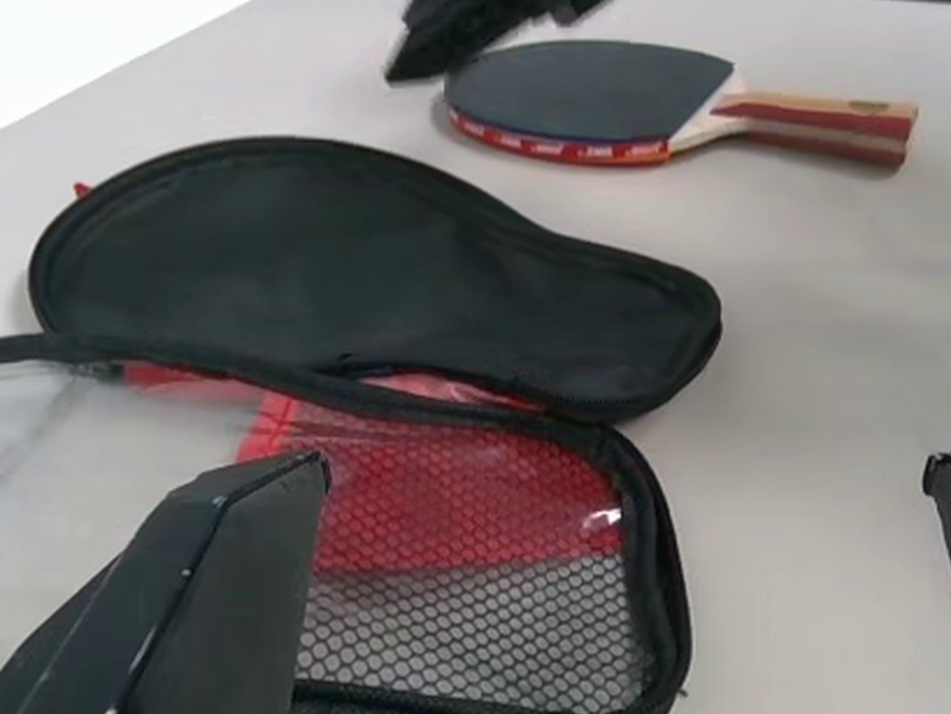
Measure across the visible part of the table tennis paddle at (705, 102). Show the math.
Actual span ≈ 24.2 cm
Edge pixels: (447, 101), (910, 104)
Apparent span = √((910 − 447)² + (104 − 101)²) = 463 px
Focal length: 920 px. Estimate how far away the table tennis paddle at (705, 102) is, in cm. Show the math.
Depth = focal length × actual span ÷ apparent span = 920 × 24.2 ÷ 463 = 48.1 cm
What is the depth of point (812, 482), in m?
0.28
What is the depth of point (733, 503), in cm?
27.6
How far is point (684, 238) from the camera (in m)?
0.40
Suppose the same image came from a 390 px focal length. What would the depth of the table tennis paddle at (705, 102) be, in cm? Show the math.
Depth = focal length × actual span ÷ apparent span = 390 × 24.2 ÷ 463 = 20.4 cm
